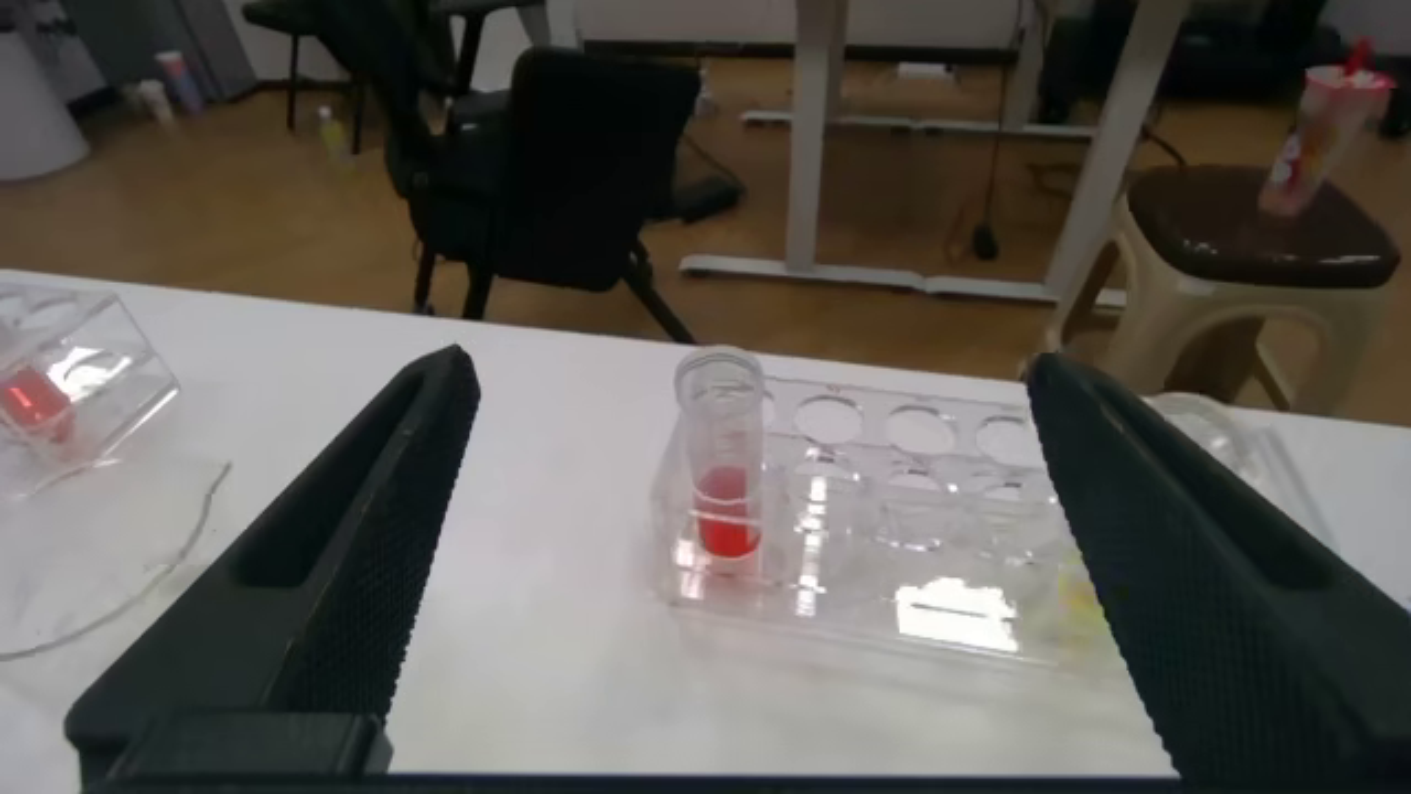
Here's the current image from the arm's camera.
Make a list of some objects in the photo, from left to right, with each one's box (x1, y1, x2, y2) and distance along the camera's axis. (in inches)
1. plastic bottle: [137, 79, 174, 128], 105.4 in
2. plastic bottle: [154, 51, 205, 115], 103.8 in
3. black office chair: [315, 0, 699, 342], 38.4 in
4. plastic bottle: [317, 106, 353, 170], 85.7 in
5. clear plastic test tube: [675, 346, 765, 558], 9.9 in
6. brown and beige stool: [1045, 165, 1400, 415], 37.4 in
7. pink tumbler with straw: [1259, 40, 1393, 216], 34.8 in

